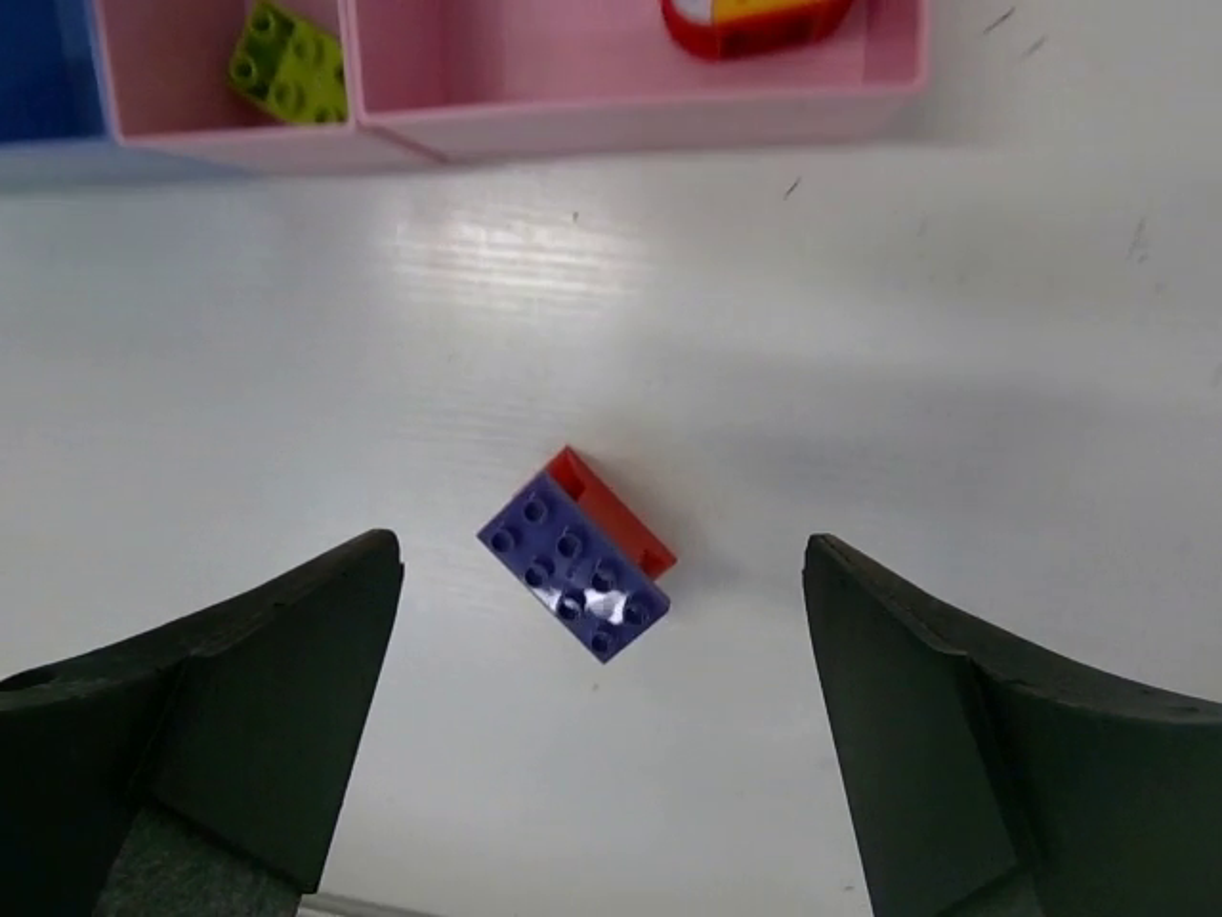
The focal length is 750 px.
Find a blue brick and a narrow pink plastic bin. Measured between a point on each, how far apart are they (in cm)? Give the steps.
Blue brick: at (541, 535), depth ≈ 25.2 cm
Narrow pink plastic bin: at (472, 81), depth ≈ 26.0 cm
Offset across the image ≈ 16.0 cm
Depth offset = 26.0 - 25.2 = 0.8 cm
Distance = √(offset across the image² + depth offset²) = √(16.0² + 0.8²) = 16.0 cm
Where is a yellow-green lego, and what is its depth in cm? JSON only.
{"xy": [287, 67], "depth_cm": 24.9}
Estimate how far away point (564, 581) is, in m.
0.254
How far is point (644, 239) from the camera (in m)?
0.269
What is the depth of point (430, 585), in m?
0.313
